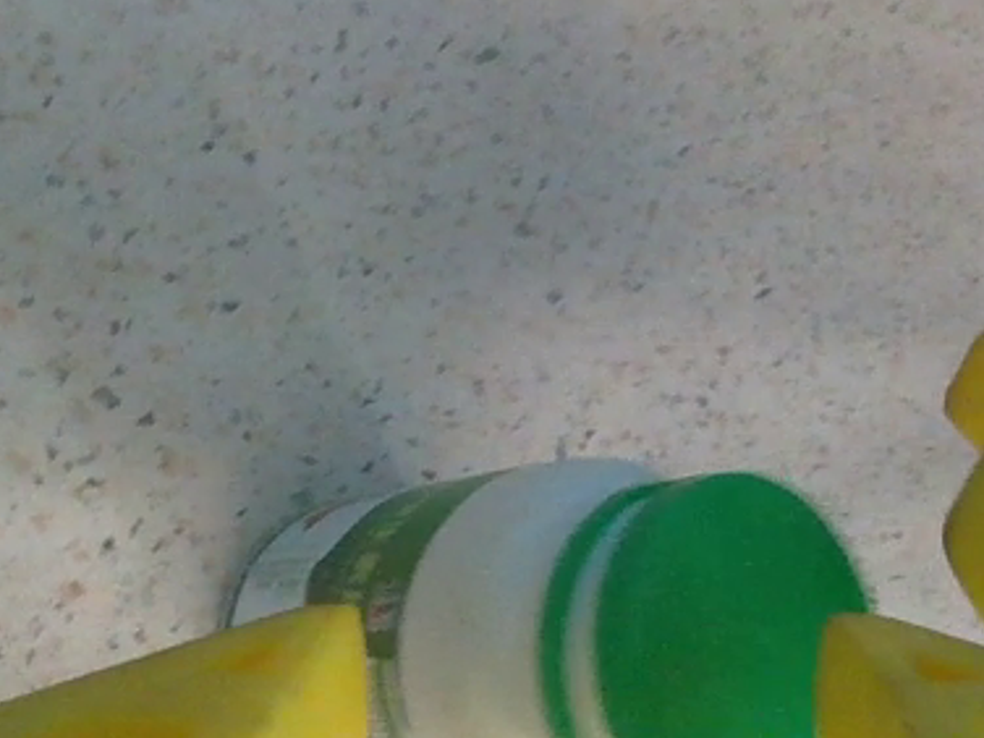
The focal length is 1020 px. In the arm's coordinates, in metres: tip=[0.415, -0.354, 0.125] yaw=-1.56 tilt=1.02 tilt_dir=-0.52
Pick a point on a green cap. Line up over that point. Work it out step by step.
Green cap: at (723, 587)
Where the gripper would land: (394, 663)
Error right in the picture ≈ 0.020 m
Error up in the picture ≈ 0.009 m
Picture right, in the arm's axes = (cos(yaw), sin(yaw)) = (cos(-1.56), sin(-1.56)) = (0.011, -1.000)
Picture up, in the arm's axes = (-sin(yaw), cos(yaw)) = (1.000, 0.011)
Move = error right · picture right + error up · picture up = 0.020 · (0.011, -1.000) + 0.009 · (1.000, 0.011) = (0.009, -0.020) m
Target = tip + move = (0.415, -0.354) + (0.009, -0.020) = (0.424, -0.374) m
Length of the move = √(0.009² + (-0.020)²) = 0.022 m
Lined up before moving (within 0.02 m)? 0.022 ≥ 0.02, so no
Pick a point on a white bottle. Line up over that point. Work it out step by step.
White bottle: at (595, 632)
Where the gripper would land: (394, 663)
Error right in the picture ≈ 0.009 m
Error up in the picture ≈ 0.004 m
Picture right, in the arm's axes = (cos(yaw), sin(yaw)) = (cos(-1.56), sin(-1.56)) = (0.011, -1.000)
Picture up, in the arm's axes = (-sin(yaw), cos(yaw)) = (1.000, 0.011)
Move = error right · picture right + error up · picture up = 0.009 · (0.011, -1.000) + 0.004 · (1.000, 0.011) = (0.004, -0.009) m
Target = tip + move = (0.415, -0.354) + (0.004, -0.009) = (0.419, -0.363) m
Length of the move = √(0.004² + (-0.009)²) = 0.010 m
Lined up before moving (within 0.02 m)? 0.010 < 0.02, so yes
